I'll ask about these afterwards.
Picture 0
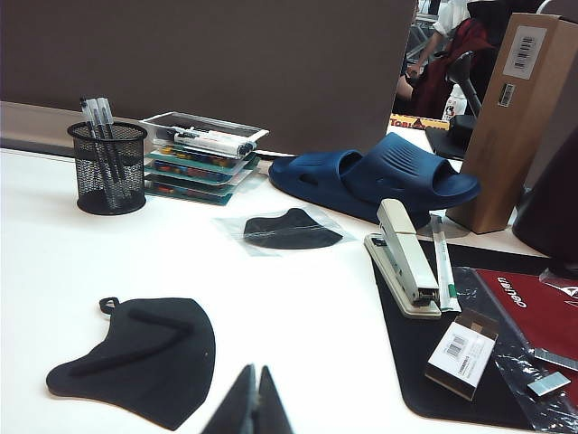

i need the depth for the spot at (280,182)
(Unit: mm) 664 millimetres
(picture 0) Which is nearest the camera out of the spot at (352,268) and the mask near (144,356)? the mask near (144,356)
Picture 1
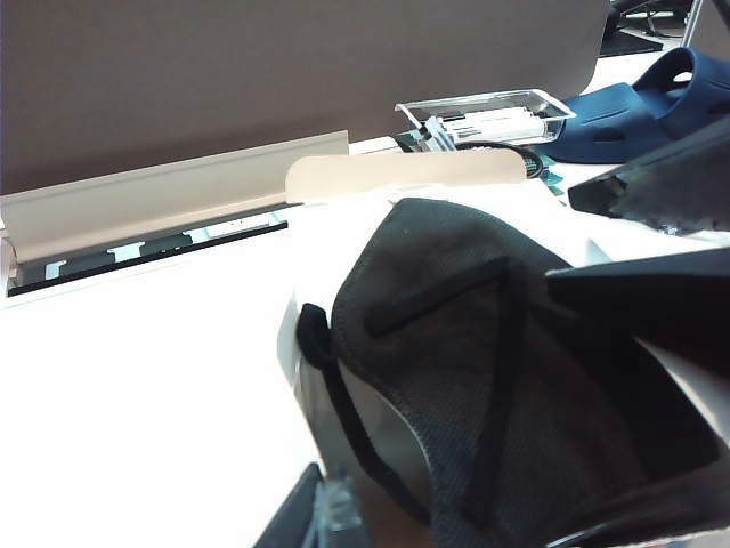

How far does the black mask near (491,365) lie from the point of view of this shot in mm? 150 millimetres
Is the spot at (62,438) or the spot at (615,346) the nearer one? the spot at (615,346)
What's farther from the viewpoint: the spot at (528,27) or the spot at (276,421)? the spot at (528,27)
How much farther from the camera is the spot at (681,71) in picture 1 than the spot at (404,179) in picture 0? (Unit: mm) 98 millimetres
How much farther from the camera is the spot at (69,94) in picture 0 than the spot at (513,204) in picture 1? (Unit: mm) 532 millimetres
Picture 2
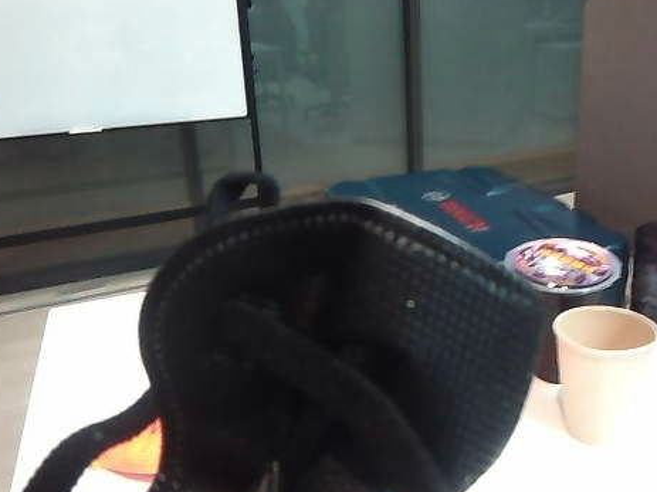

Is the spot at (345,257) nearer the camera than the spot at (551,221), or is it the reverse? the spot at (345,257)
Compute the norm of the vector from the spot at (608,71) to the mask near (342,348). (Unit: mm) 757 millimetres
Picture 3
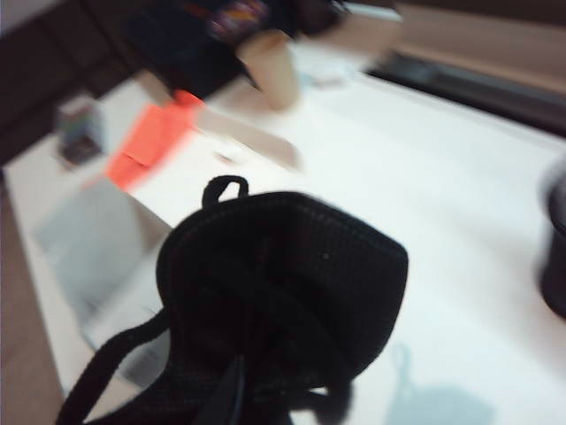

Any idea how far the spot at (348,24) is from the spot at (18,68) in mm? 2090 millimetres
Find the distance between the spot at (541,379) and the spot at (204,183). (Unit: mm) 283 millimetres
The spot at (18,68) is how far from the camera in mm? 2108 millimetres
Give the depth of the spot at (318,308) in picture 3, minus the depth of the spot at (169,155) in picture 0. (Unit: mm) -513 millimetres
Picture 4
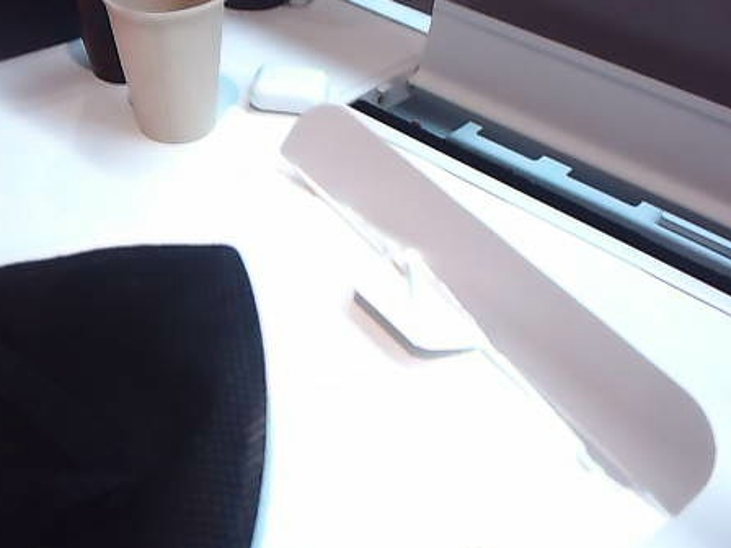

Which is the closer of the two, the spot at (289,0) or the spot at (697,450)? the spot at (697,450)
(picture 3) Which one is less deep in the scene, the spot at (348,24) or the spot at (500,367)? the spot at (500,367)
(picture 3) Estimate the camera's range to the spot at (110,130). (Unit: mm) 786 millimetres
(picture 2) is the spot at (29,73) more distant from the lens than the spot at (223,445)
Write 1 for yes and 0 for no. 1
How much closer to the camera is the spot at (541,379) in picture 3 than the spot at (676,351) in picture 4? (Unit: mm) 95 millimetres
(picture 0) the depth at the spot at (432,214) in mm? 621 millimetres
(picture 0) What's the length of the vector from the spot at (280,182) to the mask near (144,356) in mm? 397 millimetres
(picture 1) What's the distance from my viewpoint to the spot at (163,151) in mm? 568 millimetres
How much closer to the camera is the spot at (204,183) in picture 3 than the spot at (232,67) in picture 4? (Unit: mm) 268 millimetres
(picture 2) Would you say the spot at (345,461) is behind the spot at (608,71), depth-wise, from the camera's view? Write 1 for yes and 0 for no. 0
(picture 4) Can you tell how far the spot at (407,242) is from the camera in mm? 432 millimetres
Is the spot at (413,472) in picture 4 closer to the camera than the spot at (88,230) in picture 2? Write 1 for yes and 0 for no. 1
